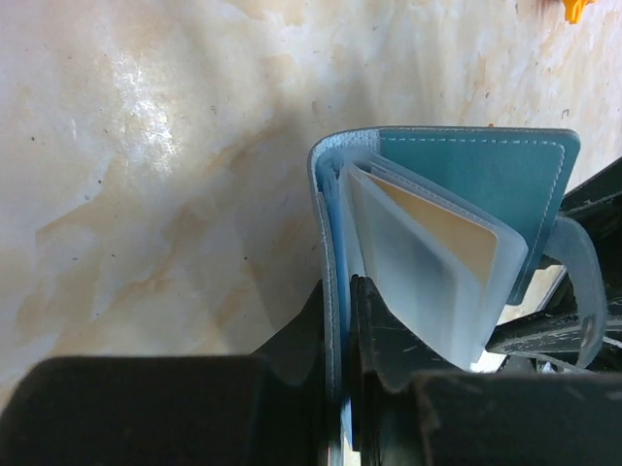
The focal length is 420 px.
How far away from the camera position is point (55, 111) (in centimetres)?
10.5

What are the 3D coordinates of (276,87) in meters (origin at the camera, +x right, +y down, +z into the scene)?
(-0.012, -0.050, 0.146)

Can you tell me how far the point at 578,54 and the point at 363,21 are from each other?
0.956ft

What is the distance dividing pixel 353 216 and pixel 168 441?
0.108 meters

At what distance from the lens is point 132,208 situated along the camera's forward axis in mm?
122

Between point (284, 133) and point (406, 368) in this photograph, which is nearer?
point (406, 368)

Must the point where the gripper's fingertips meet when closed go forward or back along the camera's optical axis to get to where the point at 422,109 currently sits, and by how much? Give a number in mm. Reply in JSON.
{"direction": "forward", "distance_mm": 57}

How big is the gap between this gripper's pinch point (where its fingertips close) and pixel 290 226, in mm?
34

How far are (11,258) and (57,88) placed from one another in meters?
0.042

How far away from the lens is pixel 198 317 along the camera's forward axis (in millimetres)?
145

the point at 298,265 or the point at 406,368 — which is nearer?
the point at 406,368

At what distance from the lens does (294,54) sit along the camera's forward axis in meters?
0.147

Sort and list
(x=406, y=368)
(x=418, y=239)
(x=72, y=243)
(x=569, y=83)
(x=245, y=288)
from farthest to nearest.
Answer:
(x=569, y=83), (x=245, y=288), (x=418, y=239), (x=72, y=243), (x=406, y=368)

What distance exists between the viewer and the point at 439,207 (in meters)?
0.131

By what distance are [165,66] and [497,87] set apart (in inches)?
8.44

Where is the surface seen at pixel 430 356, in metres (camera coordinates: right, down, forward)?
(0.024, 0.025, 0.081)

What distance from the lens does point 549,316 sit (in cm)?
15.6

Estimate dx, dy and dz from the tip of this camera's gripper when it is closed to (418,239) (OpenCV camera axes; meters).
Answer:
(0.022, -0.017, -0.013)

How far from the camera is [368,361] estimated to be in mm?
80

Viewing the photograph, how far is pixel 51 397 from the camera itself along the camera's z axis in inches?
1.32

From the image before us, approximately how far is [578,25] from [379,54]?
0.889ft

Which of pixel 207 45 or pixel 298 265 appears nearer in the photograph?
pixel 207 45

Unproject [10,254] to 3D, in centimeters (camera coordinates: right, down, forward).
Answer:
(-7.1, 0.5, 10.6)

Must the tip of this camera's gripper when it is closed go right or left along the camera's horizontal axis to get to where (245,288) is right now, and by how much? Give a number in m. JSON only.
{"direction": "left", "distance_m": 0.037}

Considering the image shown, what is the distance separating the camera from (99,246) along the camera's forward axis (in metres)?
0.119

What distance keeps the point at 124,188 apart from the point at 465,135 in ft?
0.329

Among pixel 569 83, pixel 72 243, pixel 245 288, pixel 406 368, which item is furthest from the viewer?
pixel 569 83
